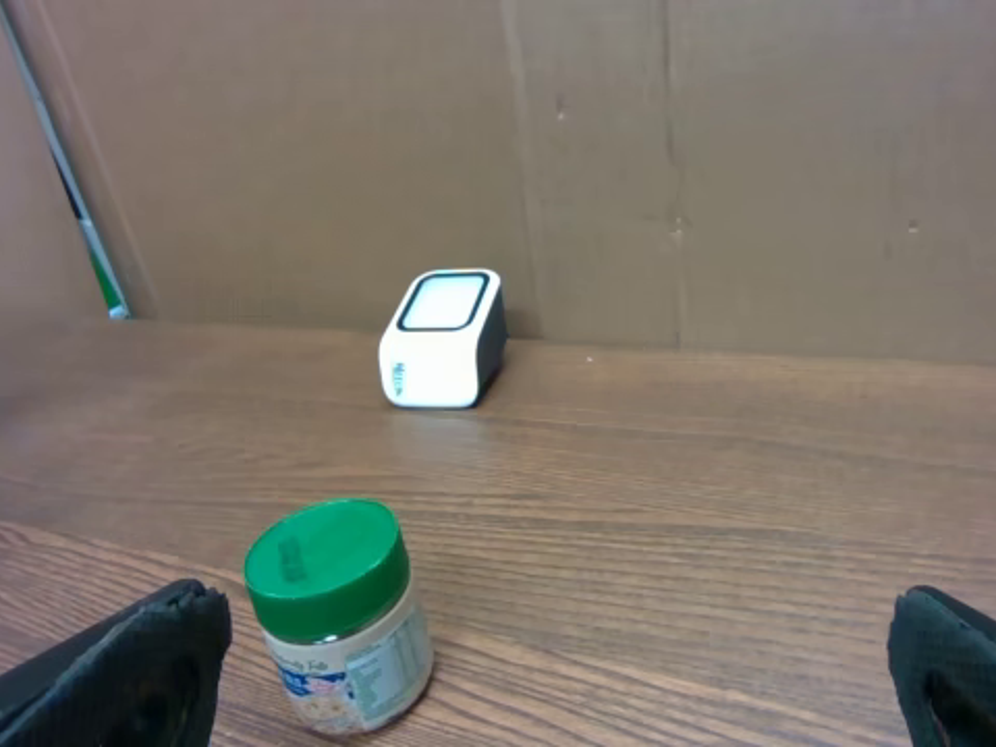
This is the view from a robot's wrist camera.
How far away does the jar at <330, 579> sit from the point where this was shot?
It's about 26.5 cm away.

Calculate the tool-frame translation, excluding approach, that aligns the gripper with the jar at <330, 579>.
Go 9.6 cm to the left and 11.4 cm down.

